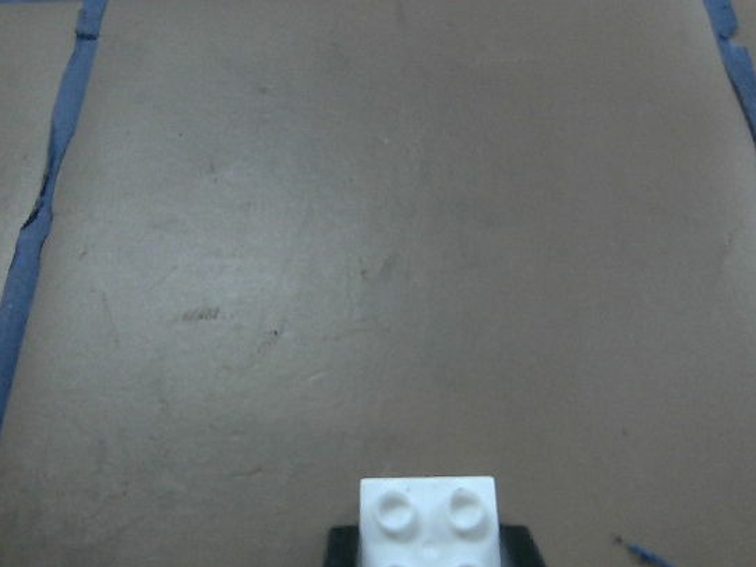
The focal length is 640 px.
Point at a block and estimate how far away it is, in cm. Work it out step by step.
Position in the image: (428, 530)
Edges: (360, 553), (498, 550)
Span in pixels = √((498 − 360)² + (553 − 550)²) = 138 px
Real span ≈ 3.0 cm
Distance = focal length × real span / span in pixels = 640 × 3.0 / 138 = 13.9 cm
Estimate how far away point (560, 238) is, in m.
0.201
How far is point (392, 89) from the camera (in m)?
0.230
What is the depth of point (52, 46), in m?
0.246
